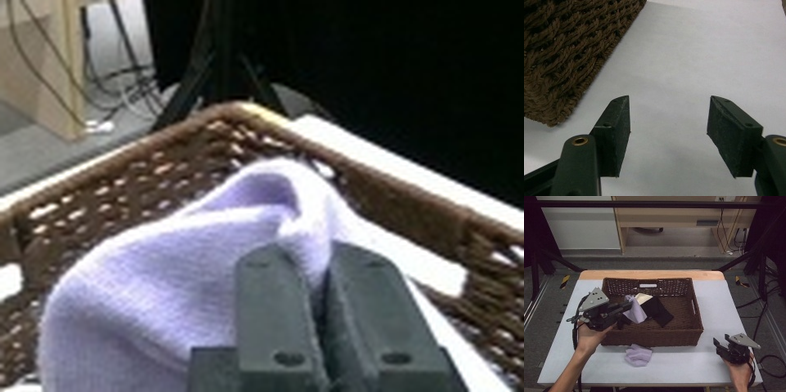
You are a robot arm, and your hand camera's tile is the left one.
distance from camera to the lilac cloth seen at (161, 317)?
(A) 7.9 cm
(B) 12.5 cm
B
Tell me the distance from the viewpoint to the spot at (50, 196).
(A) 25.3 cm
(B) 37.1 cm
B
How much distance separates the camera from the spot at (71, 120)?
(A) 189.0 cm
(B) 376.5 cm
A
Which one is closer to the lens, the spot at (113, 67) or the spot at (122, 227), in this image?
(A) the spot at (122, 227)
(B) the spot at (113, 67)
A
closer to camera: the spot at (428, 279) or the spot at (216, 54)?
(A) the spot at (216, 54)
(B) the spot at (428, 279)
B
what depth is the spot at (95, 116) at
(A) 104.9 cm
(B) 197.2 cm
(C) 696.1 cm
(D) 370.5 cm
B
